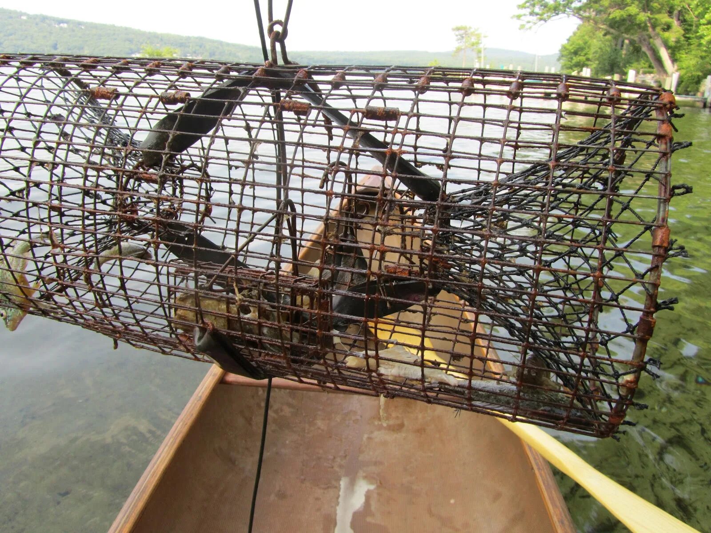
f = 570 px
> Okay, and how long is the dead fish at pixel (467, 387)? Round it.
16 cm
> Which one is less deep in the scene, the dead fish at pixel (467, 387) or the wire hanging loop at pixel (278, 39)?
the dead fish
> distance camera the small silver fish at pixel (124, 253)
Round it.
46 cm
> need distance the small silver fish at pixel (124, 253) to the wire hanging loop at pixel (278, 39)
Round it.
21 cm
